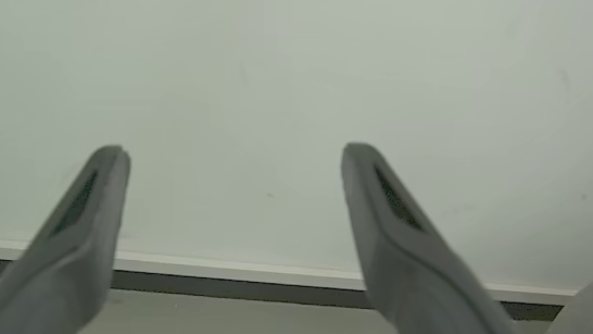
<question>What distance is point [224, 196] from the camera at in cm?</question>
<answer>73</answer>
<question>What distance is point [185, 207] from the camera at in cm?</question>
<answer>73</answer>
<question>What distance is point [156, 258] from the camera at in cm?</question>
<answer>76</answer>
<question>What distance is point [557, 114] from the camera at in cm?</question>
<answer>76</answer>
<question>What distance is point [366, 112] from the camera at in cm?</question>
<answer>70</answer>
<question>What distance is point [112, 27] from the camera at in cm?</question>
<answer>58</answer>
